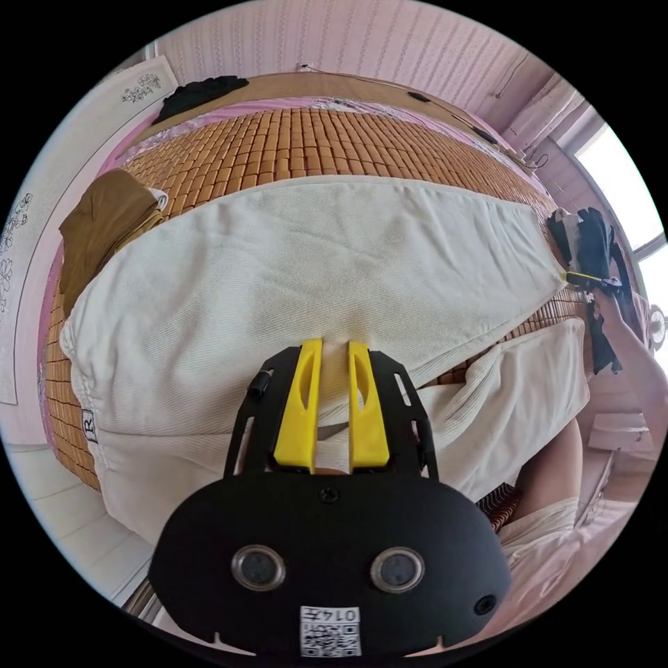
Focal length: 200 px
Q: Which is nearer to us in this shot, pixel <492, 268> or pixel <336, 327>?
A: pixel <336, 327>
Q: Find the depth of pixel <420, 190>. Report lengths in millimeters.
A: 253 mm
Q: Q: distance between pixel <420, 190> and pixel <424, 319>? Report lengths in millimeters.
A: 241 mm
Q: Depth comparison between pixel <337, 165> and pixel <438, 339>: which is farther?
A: pixel <337, 165>
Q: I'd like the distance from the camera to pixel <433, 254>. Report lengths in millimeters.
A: 230 mm
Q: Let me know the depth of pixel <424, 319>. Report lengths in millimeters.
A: 201 mm
